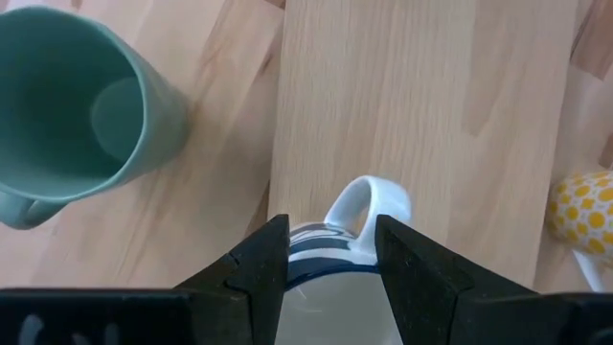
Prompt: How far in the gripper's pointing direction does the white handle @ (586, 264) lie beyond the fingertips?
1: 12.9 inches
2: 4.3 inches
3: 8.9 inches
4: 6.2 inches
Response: 2

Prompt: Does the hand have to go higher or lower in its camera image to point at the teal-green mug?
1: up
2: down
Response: 1

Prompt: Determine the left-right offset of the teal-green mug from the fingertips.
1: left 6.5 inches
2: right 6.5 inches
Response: 1

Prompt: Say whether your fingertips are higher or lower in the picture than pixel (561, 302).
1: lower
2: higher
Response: 2

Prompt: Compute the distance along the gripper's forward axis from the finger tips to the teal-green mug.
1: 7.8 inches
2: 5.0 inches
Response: 2

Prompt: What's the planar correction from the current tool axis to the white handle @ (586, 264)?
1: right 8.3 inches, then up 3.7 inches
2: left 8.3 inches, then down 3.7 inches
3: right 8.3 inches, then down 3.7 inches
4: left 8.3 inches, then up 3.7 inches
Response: 3

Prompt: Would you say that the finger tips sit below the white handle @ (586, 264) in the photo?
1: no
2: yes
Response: 1

